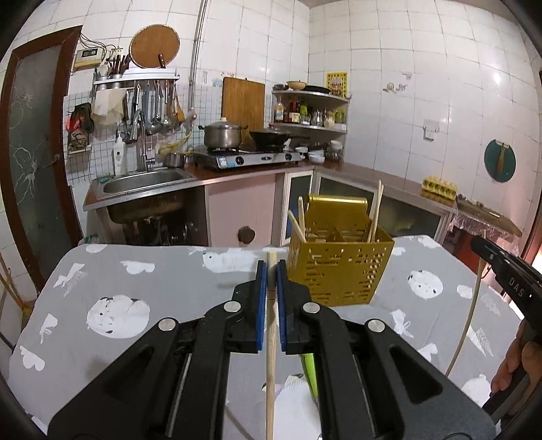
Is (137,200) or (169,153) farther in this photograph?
(169,153)

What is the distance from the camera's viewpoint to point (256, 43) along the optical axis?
4.660 feet

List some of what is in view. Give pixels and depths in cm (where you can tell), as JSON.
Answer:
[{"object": "wooden chopstick", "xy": [270, 338]}, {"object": "golden utensil holder", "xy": [339, 267], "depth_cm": 28.7}]

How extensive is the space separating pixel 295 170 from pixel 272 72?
3.544 ft

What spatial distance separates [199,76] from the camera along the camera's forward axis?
1.250 metres

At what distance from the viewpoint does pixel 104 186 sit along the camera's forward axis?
2.787ft

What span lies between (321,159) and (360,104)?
2.462 feet

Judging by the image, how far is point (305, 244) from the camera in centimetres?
26.7

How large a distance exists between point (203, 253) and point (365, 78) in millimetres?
2072

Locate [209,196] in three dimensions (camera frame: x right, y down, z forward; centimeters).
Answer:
(-32.9, -10.2, 108.9)

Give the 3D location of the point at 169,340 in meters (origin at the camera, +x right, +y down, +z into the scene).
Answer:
(-0.032, 0.039, 0.052)

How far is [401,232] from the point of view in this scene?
1.232 m

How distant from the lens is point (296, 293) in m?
0.086

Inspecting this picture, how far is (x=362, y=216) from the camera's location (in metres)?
0.339

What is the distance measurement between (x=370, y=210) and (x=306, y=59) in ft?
6.028

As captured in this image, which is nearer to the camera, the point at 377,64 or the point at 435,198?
the point at 435,198

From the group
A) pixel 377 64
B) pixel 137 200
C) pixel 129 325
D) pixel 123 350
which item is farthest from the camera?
pixel 377 64

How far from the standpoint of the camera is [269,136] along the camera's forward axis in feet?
4.670
